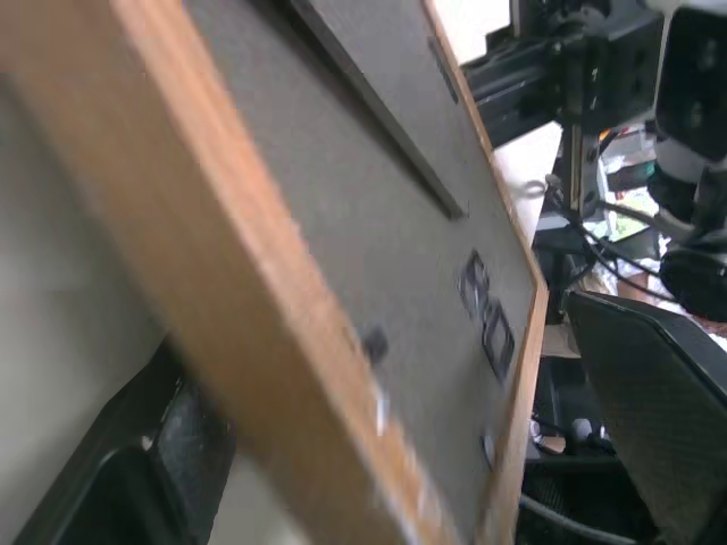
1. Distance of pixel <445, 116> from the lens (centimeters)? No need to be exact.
14
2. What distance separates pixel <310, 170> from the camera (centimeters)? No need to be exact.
8
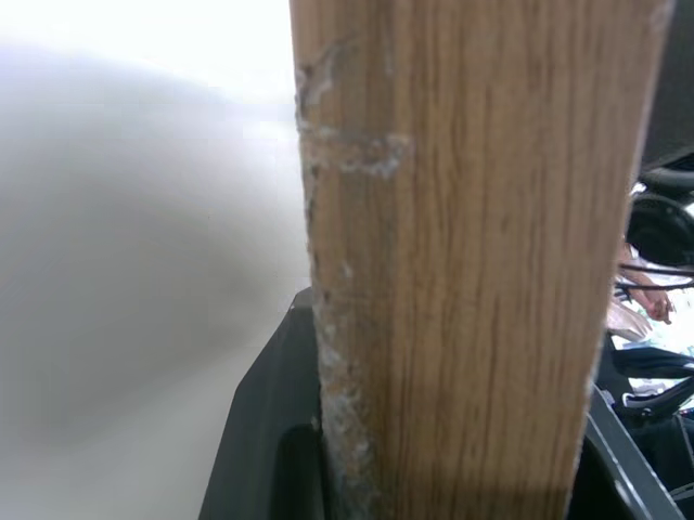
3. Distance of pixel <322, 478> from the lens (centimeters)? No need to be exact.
6
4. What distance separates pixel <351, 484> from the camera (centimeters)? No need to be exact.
6
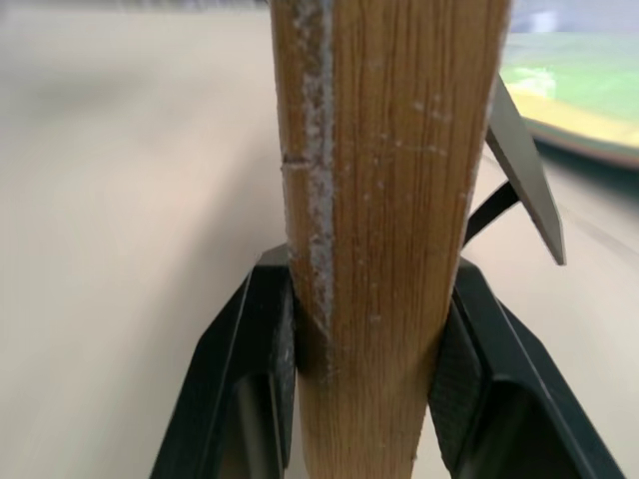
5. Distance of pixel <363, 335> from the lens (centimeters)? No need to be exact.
7
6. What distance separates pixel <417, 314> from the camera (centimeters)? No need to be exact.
7
